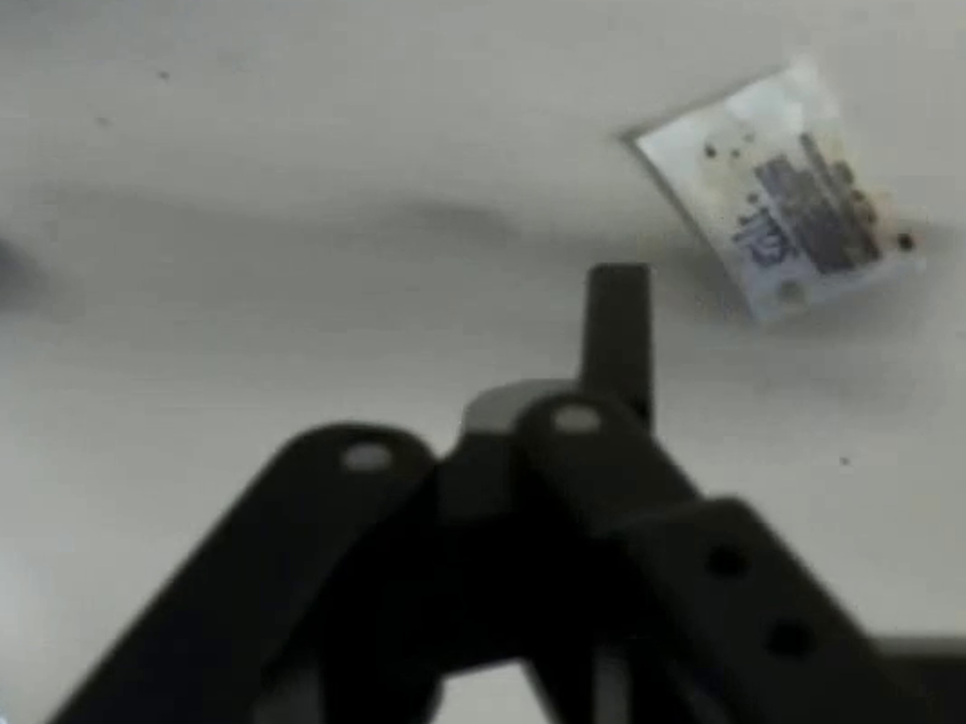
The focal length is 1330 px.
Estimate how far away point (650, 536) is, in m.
0.099
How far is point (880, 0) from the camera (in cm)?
16.9
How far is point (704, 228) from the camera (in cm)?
19.3
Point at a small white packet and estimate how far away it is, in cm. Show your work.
Location: (748, 158)
Endpoints: (708, 240), (851, 158)
Size in the image = sqrt((851 - 708)**2 + (240 - 158)**2) = 165 px
True size ~ 2.4 cm
Distance = focal length * true size / size in the image = 1330 * 2.4 / 165 = 19.3 cm
